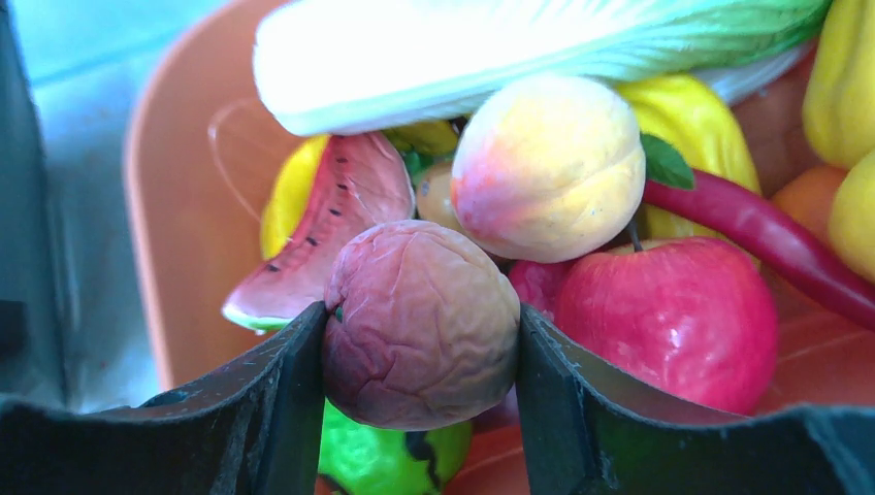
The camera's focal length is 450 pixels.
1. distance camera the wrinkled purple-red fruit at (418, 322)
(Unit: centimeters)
11.0 centimeters
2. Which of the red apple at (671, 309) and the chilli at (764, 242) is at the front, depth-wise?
the red apple
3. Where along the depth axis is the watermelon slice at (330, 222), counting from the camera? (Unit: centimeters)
24.1 centimeters
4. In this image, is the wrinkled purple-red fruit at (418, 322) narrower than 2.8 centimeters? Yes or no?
no
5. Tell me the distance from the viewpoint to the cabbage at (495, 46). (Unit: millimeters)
190 millimeters
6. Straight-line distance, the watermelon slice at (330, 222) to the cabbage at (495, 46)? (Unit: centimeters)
12.1 centimeters
